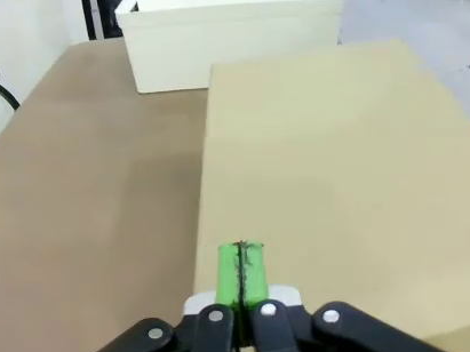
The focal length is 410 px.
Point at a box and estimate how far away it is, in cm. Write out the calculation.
Location: (183, 22)
Edge pixels: (124, 37), (339, 17)
Span in pixels = √((339 - 124)² + (37 - 17)²) = 216 px
True span ≈ 33.1 cm
Depth = focal length × true span / span in pixels = 410 × 33.1 / 216 = 62.8 cm
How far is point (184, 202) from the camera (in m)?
0.446
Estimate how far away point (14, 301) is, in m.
0.334
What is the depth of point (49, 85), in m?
0.726
